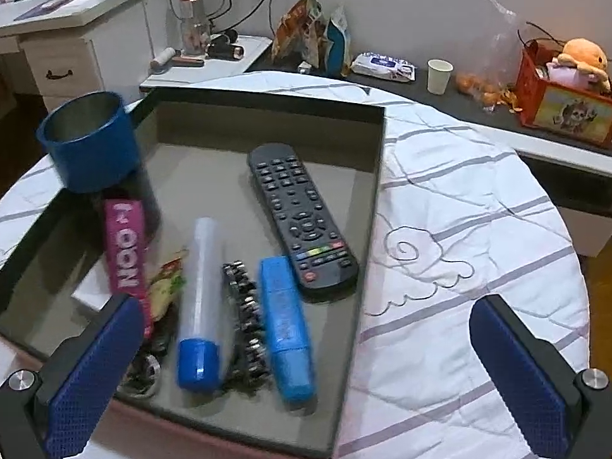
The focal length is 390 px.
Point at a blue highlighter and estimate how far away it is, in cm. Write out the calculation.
Location: (286, 330)
Edges: (265, 336), (307, 328)
Apparent size = √((307 − 265)² + (336 − 328)²) = 43 px
True size ≈ 2.4 cm
Depth = focal length × true size / apparent size = 390 × 2.4 / 43 = 21.8 cm
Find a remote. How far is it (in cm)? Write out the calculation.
Location: (301, 222)
Edges: (275, 233), (329, 210)
Apparent size = √((329 − 275)² + (233 − 210)²) = 59 px
True size ≈ 4.1 cm
Depth = focal length × true size / apparent size = 390 × 4.1 / 59 = 27.1 cm
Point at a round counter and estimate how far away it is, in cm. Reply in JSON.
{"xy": [471, 196], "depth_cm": 32.0}
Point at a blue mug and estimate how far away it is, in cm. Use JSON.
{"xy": [90, 139], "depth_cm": 19.8}
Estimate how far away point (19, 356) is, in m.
0.20
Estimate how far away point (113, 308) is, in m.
0.09
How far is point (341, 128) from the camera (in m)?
0.34
